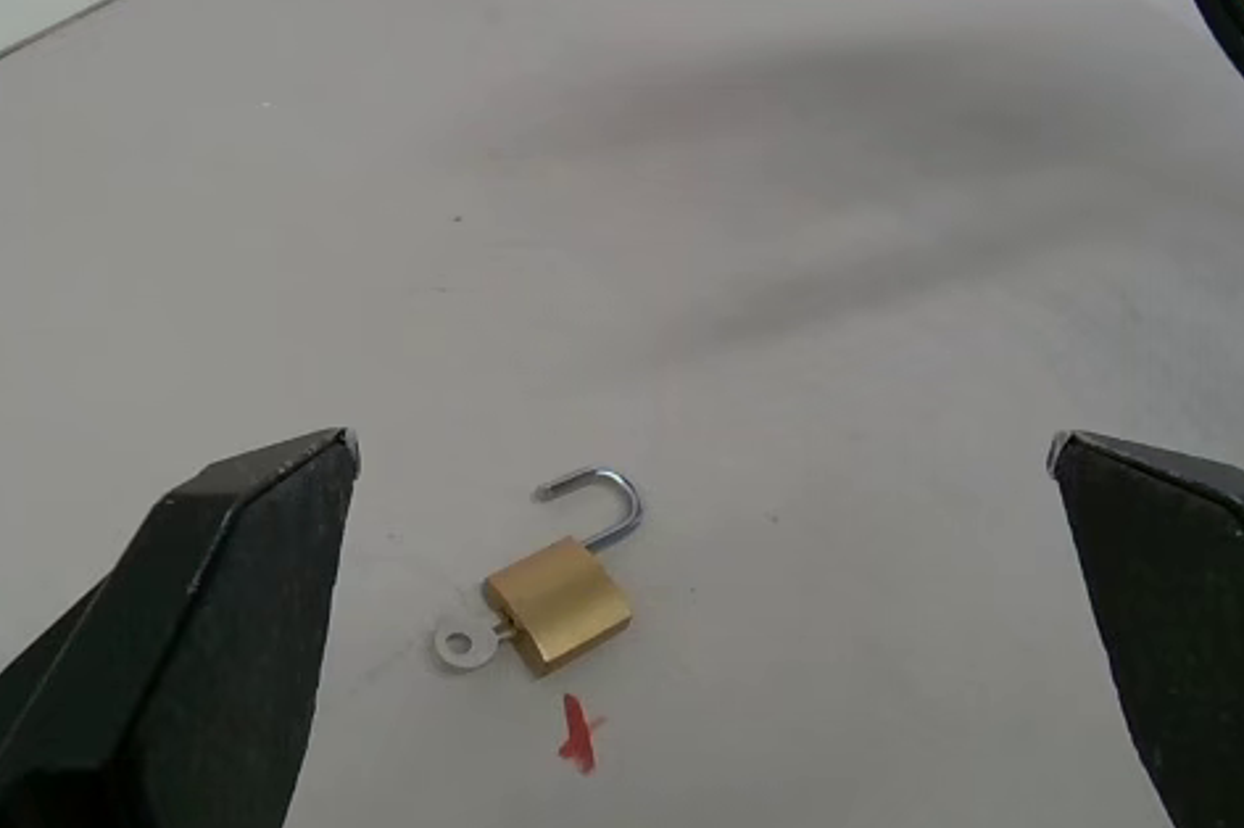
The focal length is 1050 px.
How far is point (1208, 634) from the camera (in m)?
0.078
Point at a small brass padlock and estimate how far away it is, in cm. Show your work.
Pixel: (557, 602)
Edge pixels: (520, 559), (620, 629)
Size in the image = sqrt((620 - 520)^2 + (629 - 559)^2) = 122 px
Real size ≈ 2.5 cm
Depth = focal length * real size / size in the image = 1050 * 2.5 / 122 = 21.5 cm
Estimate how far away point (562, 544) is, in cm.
22.6
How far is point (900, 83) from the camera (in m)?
0.394
